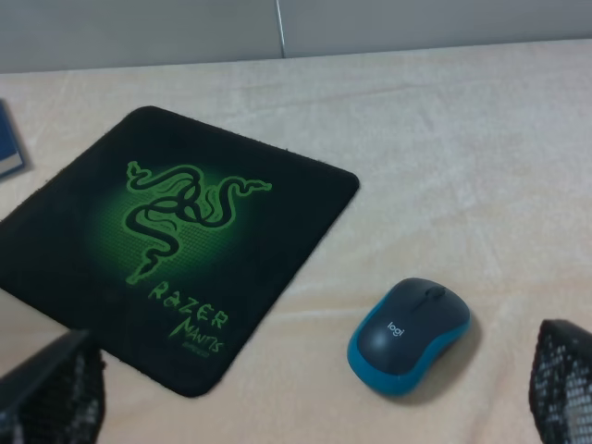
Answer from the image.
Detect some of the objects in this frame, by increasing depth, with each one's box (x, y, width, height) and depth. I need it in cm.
1. blue black computer mouse: [348, 278, 123, 117], 36.5 cm
2. black green mouse pad: [0, 107, 359, 290], 49.4 cm

